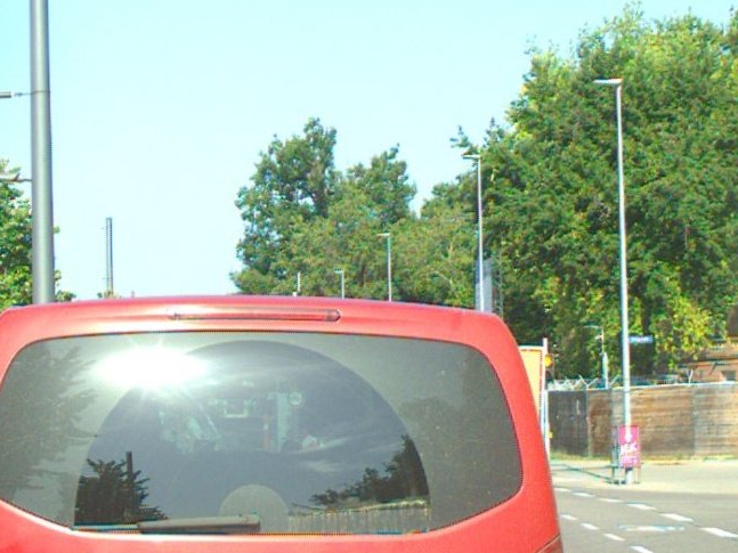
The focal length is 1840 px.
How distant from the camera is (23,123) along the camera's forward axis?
83.0 feet

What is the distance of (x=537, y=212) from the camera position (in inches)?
2932

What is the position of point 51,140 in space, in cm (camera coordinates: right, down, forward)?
(-446, -182, 2587)

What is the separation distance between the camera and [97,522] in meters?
4.88

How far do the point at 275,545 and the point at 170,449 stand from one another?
378 mm

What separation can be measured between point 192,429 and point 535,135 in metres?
76.7

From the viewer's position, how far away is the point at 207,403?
16.2ft

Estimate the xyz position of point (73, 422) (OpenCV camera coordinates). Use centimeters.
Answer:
(-80, 38, 493)

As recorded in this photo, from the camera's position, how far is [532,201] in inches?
2926

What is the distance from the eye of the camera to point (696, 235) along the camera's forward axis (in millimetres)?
73153

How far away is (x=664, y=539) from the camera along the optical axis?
23779 mm

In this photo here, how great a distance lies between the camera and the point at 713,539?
23.5m

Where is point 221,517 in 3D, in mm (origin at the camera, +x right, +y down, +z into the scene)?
(-404, 629, 5009)

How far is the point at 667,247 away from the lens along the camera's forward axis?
74577 mm
